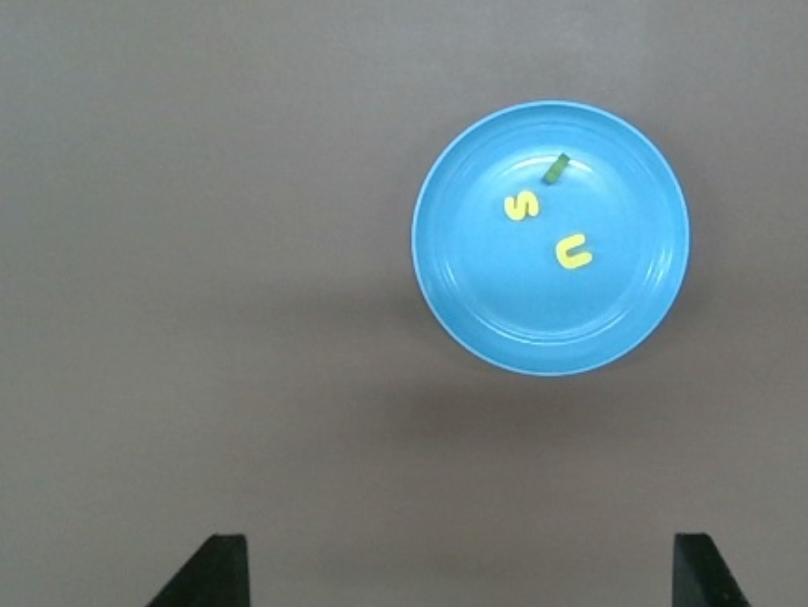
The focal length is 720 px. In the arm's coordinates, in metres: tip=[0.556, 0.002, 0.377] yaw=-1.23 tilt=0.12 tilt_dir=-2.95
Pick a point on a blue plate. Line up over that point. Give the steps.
Blue plate: at (542, 313)
Going straight down, the gripper lands at: (503, 256)
Offset right in the image ≈ 0.028 m
Offset up in the image ≈ -0.044 m
Image right, in the arm's axes = (cos(yaw), sin(yaw)) = (cos(-1.23), sin(-1.23)) = (0.334, -0.942)
Image up, in the arm's axes = (-sin(yaw), cos(yaw)) = (0.942, 0.334)
Move = offset right × image right + offset up × image up = 0.028 × (0.334, -0.942) + (-0.044) × (0.942, 0.334) = (-0.032, -0.041) m
Target = tip + move = (0.556, 0.002) + (-0.032, -0.041) = (0.524, -0.039) m
Distance to move = √((-0.032)² + (-0.041)²) = 0.052 m
Lined up already (within 0.02 m)? 0.052 ≥ 0.02, so no
